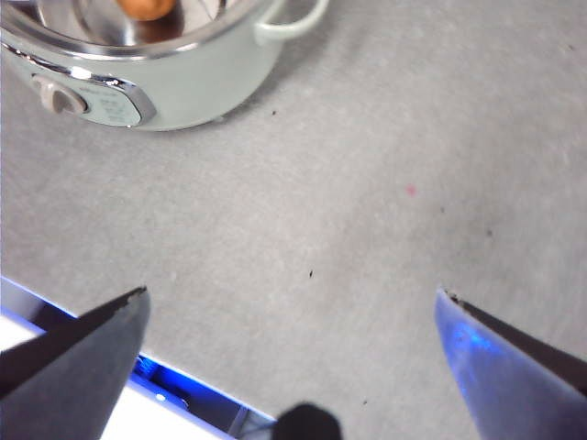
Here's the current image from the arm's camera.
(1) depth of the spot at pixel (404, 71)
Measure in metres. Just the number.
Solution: 0.444
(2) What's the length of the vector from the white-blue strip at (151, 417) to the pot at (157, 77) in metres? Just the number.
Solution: 0.284
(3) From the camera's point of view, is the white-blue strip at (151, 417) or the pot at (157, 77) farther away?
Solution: pot
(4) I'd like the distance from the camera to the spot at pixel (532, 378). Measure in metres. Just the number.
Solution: 0.073
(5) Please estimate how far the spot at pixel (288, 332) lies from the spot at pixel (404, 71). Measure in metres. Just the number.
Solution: 0.297
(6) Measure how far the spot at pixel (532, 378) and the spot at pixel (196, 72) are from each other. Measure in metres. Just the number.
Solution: 0.292
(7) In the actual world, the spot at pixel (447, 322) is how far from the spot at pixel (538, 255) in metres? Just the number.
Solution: 0.375
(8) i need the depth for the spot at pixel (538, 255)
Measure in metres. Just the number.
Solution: 0.423
